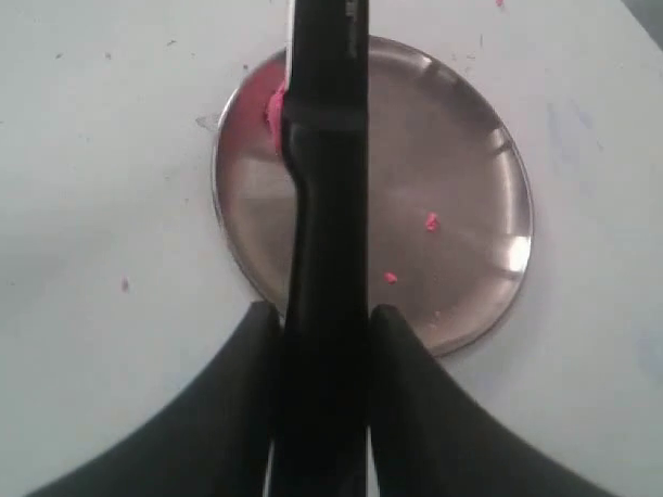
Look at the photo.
The camera is separated from the plate at (x=456, y=186) by 44.0 cm.
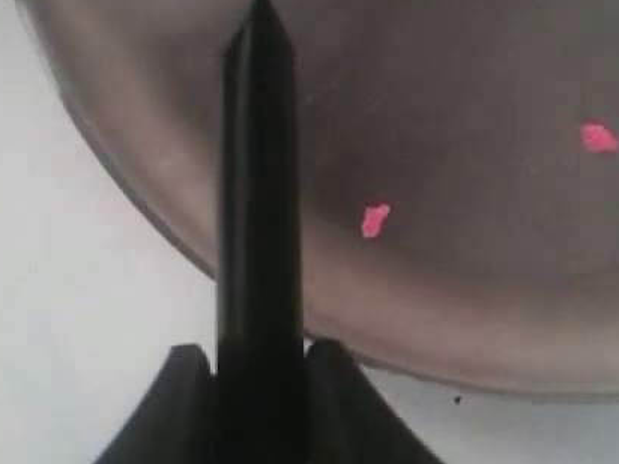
The camera is separated from the knife at (x=259, y=213) by 11.5 cm.
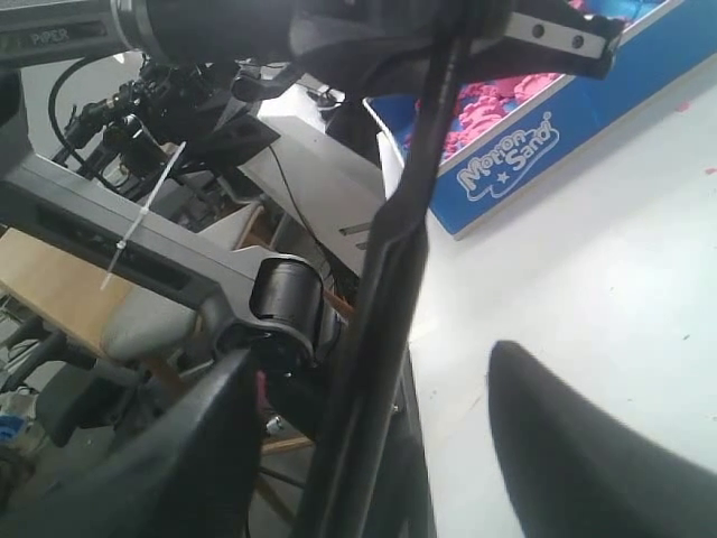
The camera is separated from the blue sand box at (x=527, y=139) by 61.9 cm.
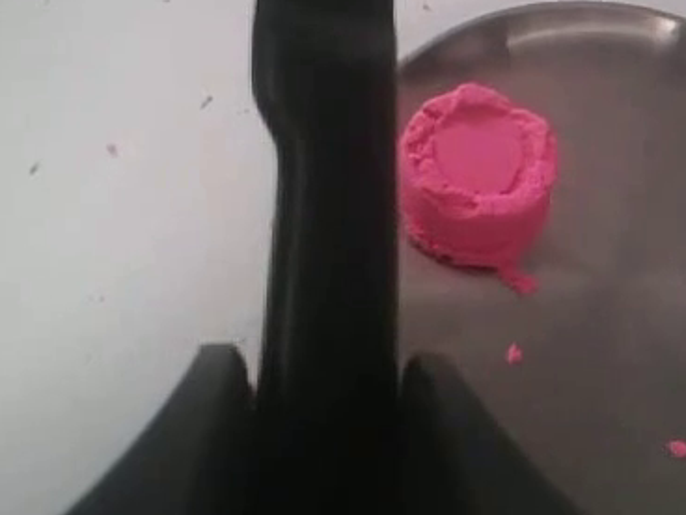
The camera is separated from the point at (x=77, y=301) by 37.2 cm.
